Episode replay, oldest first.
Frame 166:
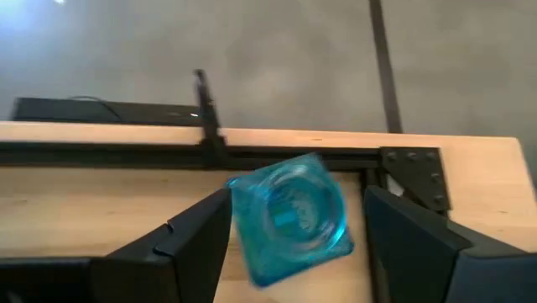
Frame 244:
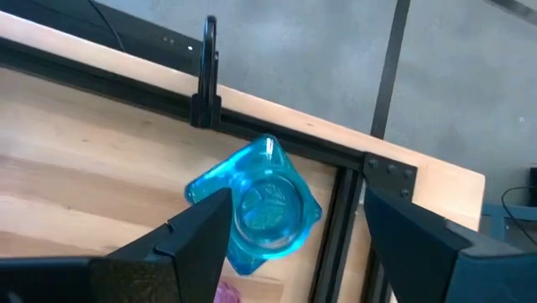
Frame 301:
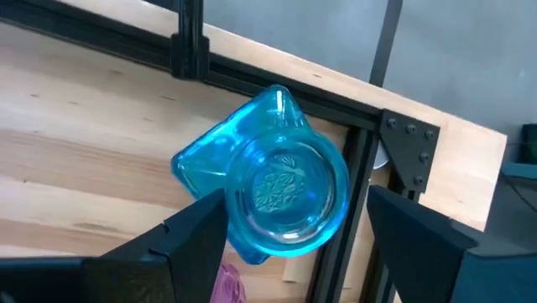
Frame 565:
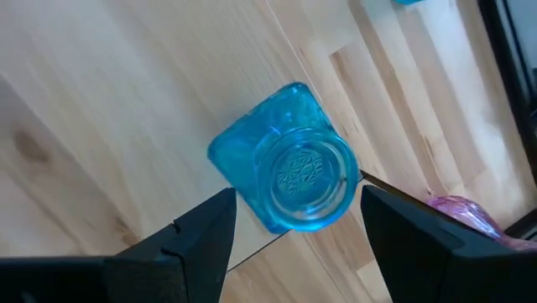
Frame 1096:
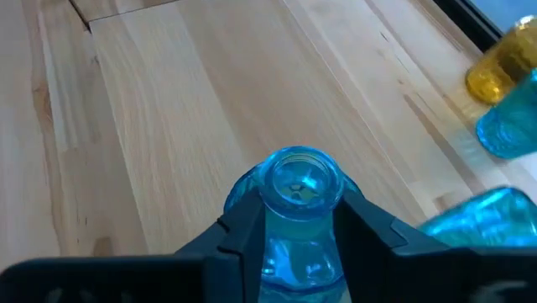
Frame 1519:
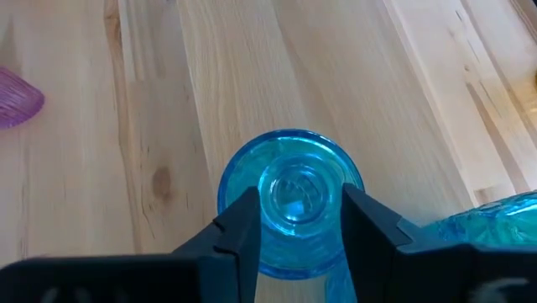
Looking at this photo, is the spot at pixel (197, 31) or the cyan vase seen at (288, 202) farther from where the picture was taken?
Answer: I'd go with the spot at pixel (197, 31).
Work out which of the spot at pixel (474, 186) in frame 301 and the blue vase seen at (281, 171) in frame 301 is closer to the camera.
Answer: The blue vase seen at (281, 171) in frame 301 is closest.
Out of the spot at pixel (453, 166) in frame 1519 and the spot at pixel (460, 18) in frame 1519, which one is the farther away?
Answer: That's the spot at pixel (460, 18) in frame 1519.
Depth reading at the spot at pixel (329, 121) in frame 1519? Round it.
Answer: Its depth is about 0.2 metres.
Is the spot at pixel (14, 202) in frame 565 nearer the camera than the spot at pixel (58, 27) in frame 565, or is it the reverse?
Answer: That would be the spot at pixel (58, 27) in frame 565.
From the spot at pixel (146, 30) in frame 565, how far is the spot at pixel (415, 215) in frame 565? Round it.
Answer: 0.2 metres
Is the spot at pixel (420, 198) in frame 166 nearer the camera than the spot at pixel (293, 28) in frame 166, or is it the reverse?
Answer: That's the spot at pixel (420, 198) in frame 166.
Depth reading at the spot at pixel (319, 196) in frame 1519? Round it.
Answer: I'd estimate 0.1 metres.
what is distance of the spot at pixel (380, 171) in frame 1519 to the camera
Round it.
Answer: About 0.2 metres from the camera.
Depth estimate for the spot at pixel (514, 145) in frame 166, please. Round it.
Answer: Estimated at 0.3 metres.
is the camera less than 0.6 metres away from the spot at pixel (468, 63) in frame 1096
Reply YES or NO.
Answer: YES
